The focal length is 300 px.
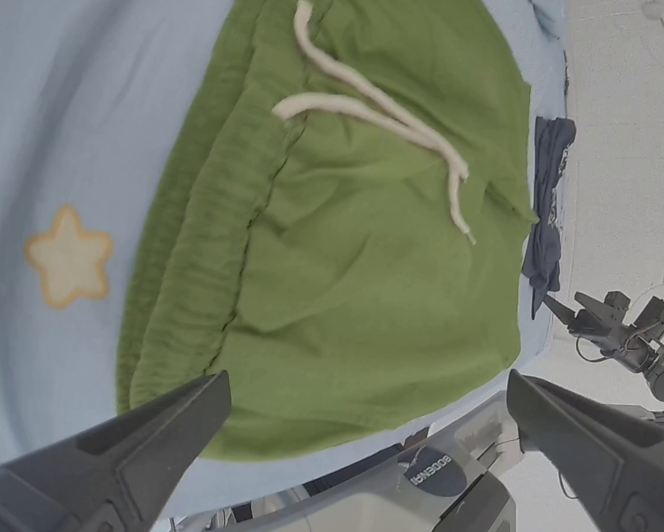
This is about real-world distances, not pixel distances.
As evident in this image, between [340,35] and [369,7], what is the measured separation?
28 mm

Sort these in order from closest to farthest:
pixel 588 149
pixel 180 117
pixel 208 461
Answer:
pixel 180 117 < pixel 208 461 < pixel 588 149

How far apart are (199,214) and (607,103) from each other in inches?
50.01

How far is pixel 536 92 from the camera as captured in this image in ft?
1.616

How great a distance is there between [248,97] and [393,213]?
0.110 meters

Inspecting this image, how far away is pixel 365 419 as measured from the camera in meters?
0.193

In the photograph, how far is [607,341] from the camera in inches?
12.58

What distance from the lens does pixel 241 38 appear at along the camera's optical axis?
0.365 feet

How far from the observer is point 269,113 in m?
0.117

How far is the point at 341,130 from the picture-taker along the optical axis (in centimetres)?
14.1

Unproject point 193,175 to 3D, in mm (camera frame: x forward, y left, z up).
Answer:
(117, 58, 36)

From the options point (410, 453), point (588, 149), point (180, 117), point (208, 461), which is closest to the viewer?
point (180, 117)

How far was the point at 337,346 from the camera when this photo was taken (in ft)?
0.506

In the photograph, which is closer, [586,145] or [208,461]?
[208,461]

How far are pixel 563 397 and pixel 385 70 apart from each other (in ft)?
0.579

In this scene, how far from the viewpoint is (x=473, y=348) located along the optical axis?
28.3 centimetres

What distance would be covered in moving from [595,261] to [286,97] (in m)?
1.023

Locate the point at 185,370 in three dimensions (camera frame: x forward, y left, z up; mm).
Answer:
(108, 56, -40)

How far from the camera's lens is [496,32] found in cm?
29.9

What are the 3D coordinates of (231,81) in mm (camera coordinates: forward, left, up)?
(110, 44, 76)

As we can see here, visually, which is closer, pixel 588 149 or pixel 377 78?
pixel 377 78

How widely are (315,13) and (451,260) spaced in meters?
0.209

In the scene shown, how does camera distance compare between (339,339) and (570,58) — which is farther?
(570,58)
